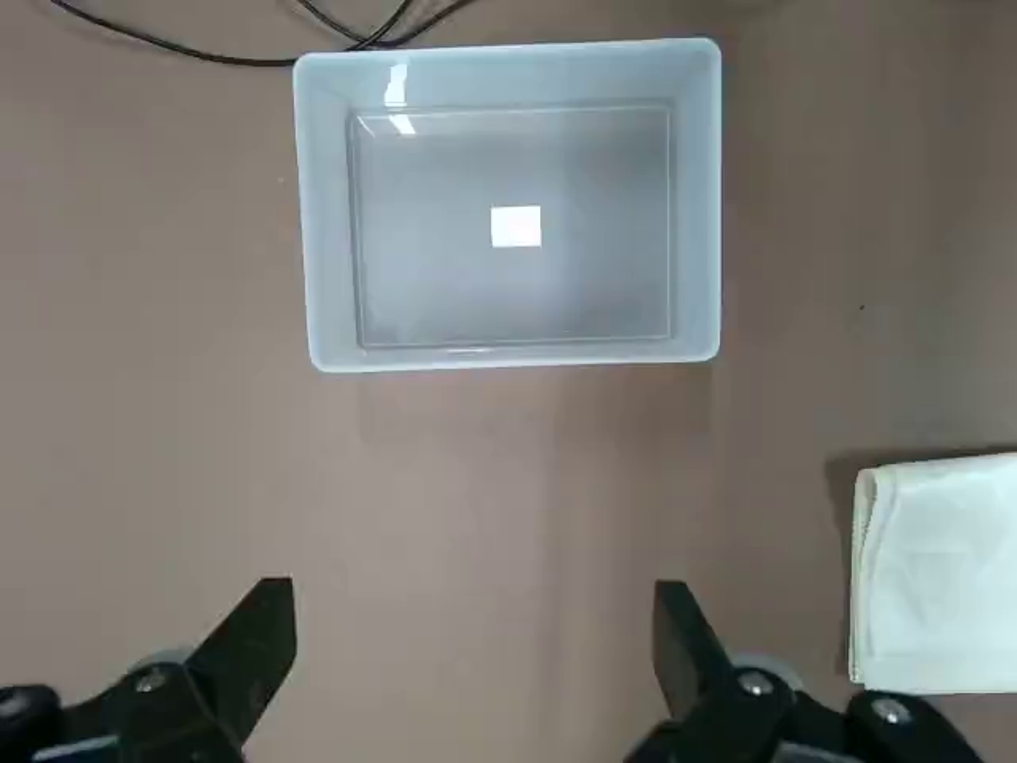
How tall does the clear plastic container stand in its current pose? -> Around 4.0 in
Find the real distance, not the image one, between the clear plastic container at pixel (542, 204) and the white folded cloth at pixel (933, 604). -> Around 21.0 in
